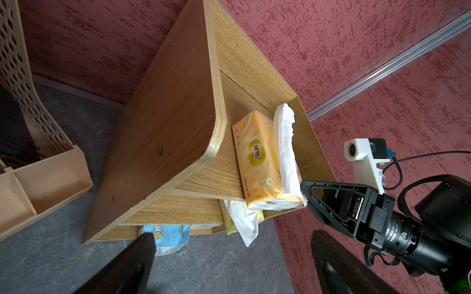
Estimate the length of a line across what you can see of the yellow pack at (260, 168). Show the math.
Real span ≈ 12.2 cm
Edge pixels: (243, 118), (272, 199)
Apparent span = √((272 − 243)² + (199 − 118)²) = 86 px
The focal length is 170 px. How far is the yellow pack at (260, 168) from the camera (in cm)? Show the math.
Depth = focal length × real span / apparent span = 170 × 12.2 / 86 = 24.1 cm
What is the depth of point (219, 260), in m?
0.517
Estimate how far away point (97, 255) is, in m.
0.327
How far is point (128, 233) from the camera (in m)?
0.365
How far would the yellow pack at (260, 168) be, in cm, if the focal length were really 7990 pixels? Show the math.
Depth = focal length × real span / apparent span = 7990 × 12.2 / 86 = 1133.5 cm
